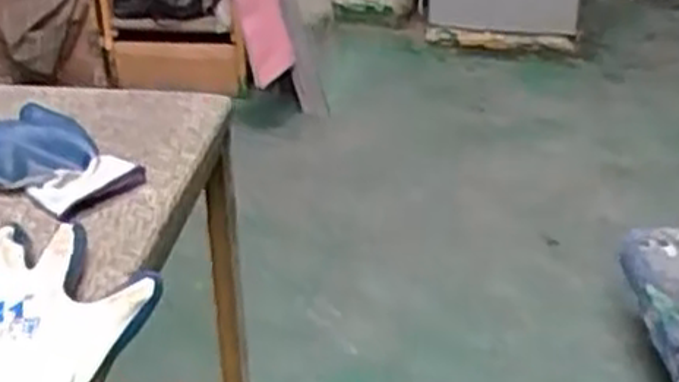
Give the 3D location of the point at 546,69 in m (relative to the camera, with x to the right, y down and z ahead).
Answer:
(0.511, -0.299, 2.415)

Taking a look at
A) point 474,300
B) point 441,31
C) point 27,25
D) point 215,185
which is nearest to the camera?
point 215,185

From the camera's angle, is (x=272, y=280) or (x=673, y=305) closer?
(x=673, y=305)

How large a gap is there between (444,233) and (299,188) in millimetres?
270

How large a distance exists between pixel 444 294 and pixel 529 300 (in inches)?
5.74

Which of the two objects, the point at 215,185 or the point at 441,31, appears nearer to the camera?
the point at 215,185

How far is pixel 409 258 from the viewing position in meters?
1.69

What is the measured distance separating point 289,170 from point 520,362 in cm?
53.8

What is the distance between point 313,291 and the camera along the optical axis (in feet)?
5.12

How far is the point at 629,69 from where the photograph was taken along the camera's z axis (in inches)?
101.09

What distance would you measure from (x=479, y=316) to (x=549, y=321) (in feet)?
0.41

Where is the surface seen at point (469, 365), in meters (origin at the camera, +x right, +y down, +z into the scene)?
(0.175, 0.235, 1.326)

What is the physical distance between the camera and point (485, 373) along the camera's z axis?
1.31 metres

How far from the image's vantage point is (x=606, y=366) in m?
1.41

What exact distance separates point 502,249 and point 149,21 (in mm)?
935

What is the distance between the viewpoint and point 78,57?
218.6 cm

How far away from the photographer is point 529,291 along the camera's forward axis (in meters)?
1.58

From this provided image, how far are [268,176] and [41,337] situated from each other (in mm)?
1157

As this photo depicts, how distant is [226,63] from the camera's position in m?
2.12

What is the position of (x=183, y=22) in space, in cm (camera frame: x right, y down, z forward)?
(-33.0, -35.8, 213.4)

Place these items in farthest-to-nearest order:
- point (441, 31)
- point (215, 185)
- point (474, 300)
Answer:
point (441, 31) > point (474, 300) > point (215, 185)

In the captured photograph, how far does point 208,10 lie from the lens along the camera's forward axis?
2.10 m

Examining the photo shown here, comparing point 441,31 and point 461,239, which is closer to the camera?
point 461,239
